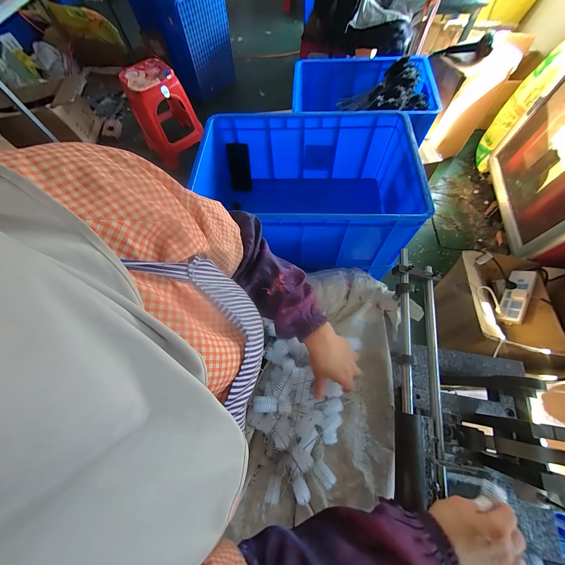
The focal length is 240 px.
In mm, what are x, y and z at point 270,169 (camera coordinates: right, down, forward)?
(-48, -443, 930)

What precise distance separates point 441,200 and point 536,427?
1526 millimetres

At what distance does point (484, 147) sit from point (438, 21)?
2.570ft

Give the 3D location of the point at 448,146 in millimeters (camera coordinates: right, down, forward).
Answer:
(1061, -864, 1515)

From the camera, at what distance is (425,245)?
4.462ft

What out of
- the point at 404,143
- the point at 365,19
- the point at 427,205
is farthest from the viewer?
the point at 365,19

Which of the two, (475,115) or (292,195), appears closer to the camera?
(292,195)

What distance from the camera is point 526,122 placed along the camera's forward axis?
116.6 cm

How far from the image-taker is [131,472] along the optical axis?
0.139 m

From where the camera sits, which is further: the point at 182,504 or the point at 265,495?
the point at 265,495

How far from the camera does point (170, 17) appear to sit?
1.670 m

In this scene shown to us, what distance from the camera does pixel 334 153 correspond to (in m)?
0.846

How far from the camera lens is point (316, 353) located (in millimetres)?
358

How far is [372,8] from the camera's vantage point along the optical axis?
1.182 metres

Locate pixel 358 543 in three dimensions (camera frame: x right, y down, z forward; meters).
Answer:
(0.088, 0.301, 0.274)

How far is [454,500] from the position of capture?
301mm

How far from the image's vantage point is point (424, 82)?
1061mm

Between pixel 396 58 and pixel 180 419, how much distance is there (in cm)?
163.6

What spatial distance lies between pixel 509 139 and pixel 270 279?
5.547 ft

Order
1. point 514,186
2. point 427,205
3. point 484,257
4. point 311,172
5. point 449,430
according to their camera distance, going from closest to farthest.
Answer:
point 449,430
point 427,205
point 311,172
point 484,257
point 514,186

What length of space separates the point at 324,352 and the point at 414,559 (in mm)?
224

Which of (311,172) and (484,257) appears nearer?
(311,172)

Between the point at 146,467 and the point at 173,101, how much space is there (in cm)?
232.5
